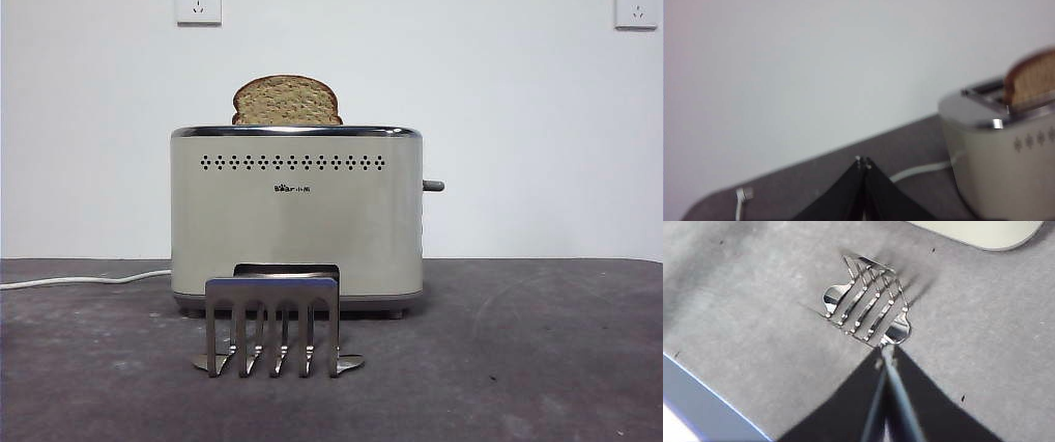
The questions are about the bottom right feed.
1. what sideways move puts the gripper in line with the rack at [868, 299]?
left by 2.2 centimeters
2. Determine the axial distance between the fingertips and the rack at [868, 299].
34.5 centimeters
